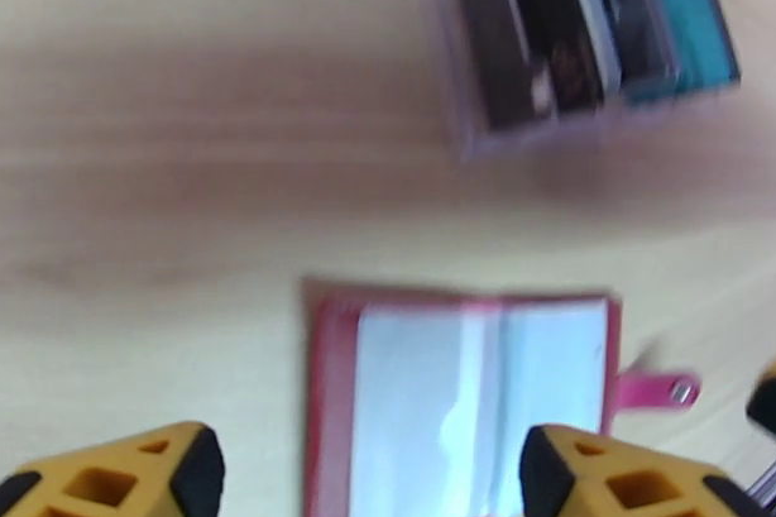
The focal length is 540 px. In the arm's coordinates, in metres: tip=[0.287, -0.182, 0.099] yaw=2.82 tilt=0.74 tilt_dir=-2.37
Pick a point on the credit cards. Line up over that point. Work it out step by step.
Credit cards: at (573, 23)
Where the gripper would land: (262, 368)
Offset right in the image ~ 0.099 m
Offset up in the image ~ 0.125 m
Image right, in the arm's axes = (cos(yaw), sin(yaw)) = (cos(2.82), sin(2.82)) = (-0.949, 0.316)
Image up, in the arm's axes = (-sin(yaw), cos(yaw)) = (-0.316, -0.949)
Move = offset right * image right + offset up * image up = 0.099 * (-0.949, 0.316) + 0.125 * (-0.316, -0.949) = (-0.133, -0.087) m
New position = tip + move = (0.287, -0.182) + (-0.133, -0.087) = (0.154, -0.269) m
Length of the move = sqrt((-0.133)**2 + (-0.087)**2) = 0.159 m
Lined up before the move (within 0.02 m)? 0.159 >= 0.02, so no
